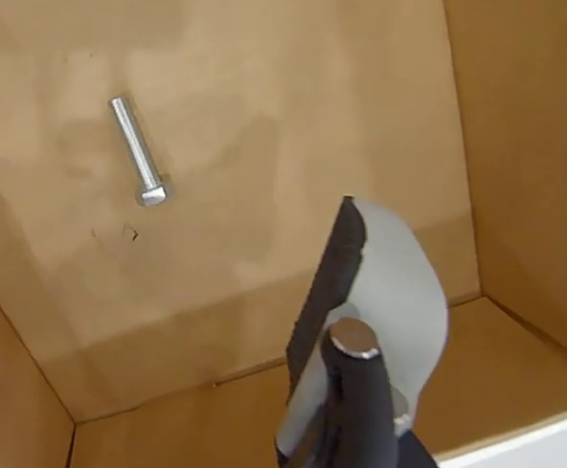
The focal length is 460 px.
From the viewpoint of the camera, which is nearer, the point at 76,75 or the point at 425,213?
the point at 76,75

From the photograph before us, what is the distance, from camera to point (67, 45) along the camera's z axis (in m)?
0.146

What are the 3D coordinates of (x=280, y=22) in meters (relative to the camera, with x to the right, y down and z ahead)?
(-0.002, -0.074, 0.164)

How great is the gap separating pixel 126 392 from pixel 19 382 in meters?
0.053

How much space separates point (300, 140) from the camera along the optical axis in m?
0.183

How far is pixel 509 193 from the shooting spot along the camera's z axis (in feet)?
0.616

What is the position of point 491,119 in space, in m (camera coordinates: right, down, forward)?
(0.070, -0.040, 0.179)

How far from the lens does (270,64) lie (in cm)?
16.8

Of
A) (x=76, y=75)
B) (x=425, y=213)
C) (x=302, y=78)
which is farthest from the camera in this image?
(x=425, y=213)

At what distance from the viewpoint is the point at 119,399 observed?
0.696ft

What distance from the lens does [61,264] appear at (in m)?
0.177

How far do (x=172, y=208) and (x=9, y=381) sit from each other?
97mm

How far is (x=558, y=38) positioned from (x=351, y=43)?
0.061m

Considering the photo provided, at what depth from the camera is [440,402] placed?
7.48 inches

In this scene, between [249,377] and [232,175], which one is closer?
[232,175]

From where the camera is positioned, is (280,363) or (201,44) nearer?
(201,44)

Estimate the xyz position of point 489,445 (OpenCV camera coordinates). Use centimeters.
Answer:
(6.9, 7.2, 17.5)

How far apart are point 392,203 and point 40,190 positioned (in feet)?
0.463

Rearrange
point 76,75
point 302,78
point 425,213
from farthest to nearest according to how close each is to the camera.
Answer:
point 425,213 > point 302,78 > point 76,75

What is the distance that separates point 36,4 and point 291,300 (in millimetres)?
154

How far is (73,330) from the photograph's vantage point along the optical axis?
0.191m

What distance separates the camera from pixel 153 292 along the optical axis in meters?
0.194

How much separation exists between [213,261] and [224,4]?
0.325 feet
